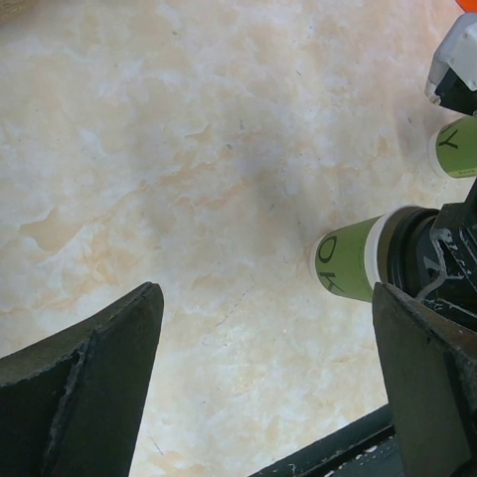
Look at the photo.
(1) Straight-line distance, gripper fingertips to the cup seen at [462, 144]?
Solution: 40.8 centimeters.
